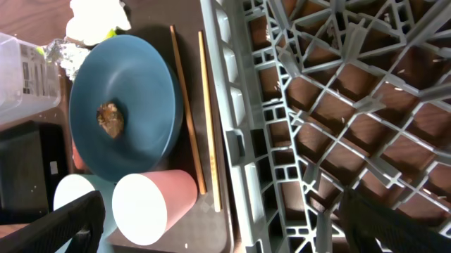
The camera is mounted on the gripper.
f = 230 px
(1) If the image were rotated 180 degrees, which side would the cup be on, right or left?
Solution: right
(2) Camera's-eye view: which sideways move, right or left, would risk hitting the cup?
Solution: left
